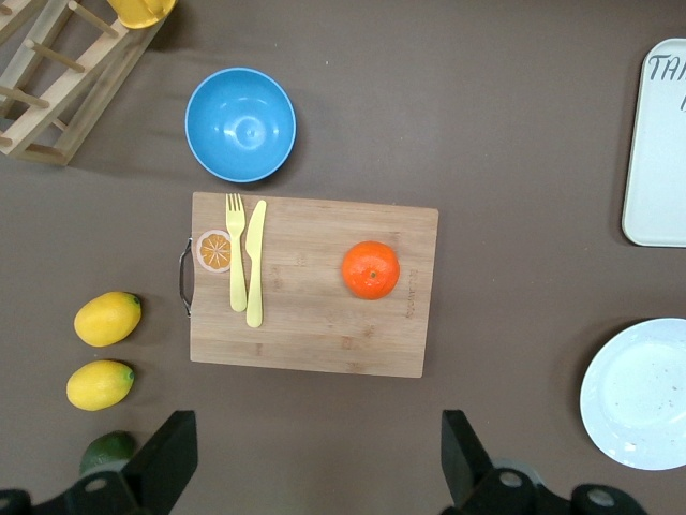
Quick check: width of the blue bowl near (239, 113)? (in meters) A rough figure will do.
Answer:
0.13 meters
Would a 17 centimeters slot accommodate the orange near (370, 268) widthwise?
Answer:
yes
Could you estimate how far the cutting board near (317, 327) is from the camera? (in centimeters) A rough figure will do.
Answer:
58 centimeters
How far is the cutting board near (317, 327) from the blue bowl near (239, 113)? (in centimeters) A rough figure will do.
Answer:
31 centimeters
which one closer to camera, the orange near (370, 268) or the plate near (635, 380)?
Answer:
the orange
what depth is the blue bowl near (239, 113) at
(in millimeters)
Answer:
540 millimeters
